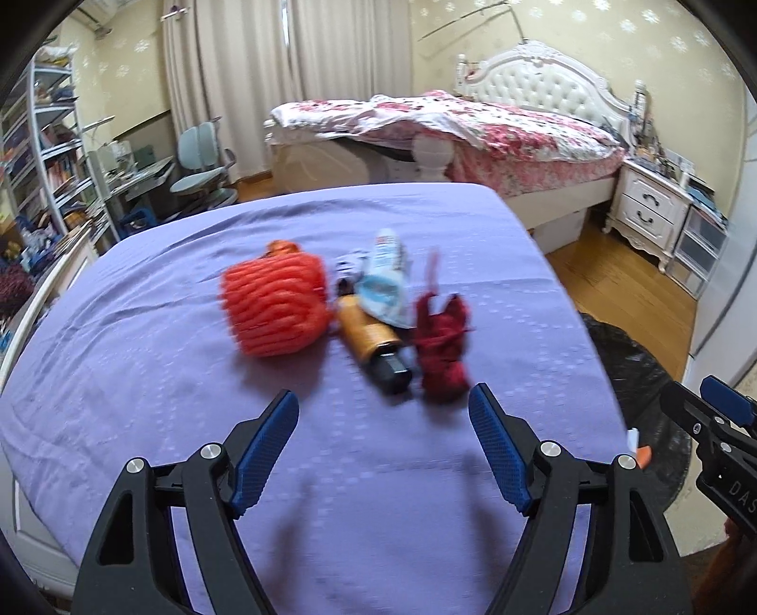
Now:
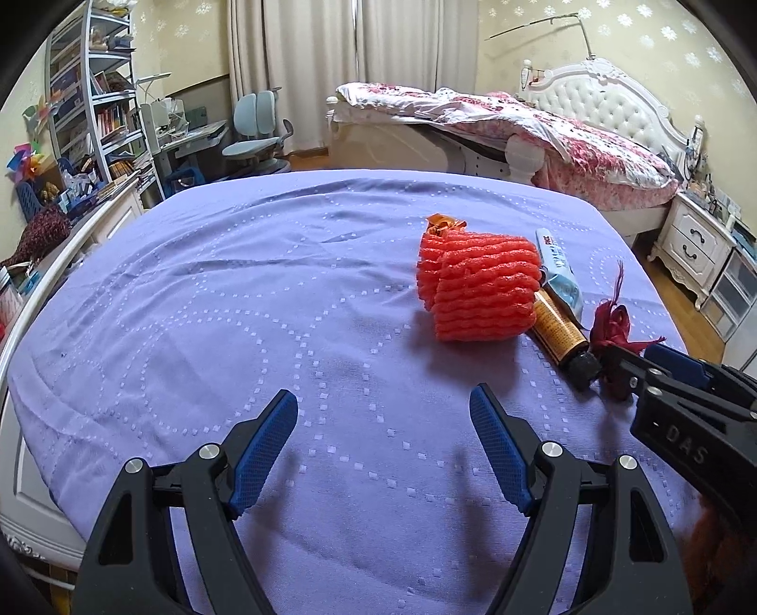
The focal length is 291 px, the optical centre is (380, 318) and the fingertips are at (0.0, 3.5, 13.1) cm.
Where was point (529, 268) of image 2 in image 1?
[290, 283]
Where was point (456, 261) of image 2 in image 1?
[236, 289]
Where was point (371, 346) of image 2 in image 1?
[208, 367]
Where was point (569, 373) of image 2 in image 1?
[374, 375]
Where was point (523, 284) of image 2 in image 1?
[282, 300]
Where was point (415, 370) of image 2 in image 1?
[232, 385]
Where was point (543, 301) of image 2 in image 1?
[352, 305]
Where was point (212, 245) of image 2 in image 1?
[129, 295]
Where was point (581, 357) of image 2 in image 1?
[384, 359]
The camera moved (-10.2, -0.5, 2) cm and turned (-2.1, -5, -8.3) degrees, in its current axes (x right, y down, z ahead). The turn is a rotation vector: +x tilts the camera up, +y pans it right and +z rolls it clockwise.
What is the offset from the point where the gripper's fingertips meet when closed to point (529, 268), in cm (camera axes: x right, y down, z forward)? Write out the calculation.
Same point in image 1: (290, 283)
Lens distortion: too large to triangulate
Depth ~ 12.7 cm
Right of the camera ~ 7.3 cm
Down from the camera ~ -2.4 cm
Offset = (right, down, depth) - fingertips = (7.3, -2.4, 12.7) - (0.0, 3.5, 13.1) = (7.3, -5.9, -0.4) cm
Between the fingers? no
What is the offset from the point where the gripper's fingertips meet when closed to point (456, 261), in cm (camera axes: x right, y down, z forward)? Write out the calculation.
Same point in image 1: (236, 289)
Lens distortion: too large to triangulate
Depth ~ 13.6 cm
Right of the camera ~ 3.7 cm
Down from the camera ~ -2.8 cm
Offset = (right, down, depth) - fingertips = (3.7, -2.8, 13.6) - (0.0, 3.5, 13.1) = (3.7, -6.3, 0.5) cm
Between the fingers? no
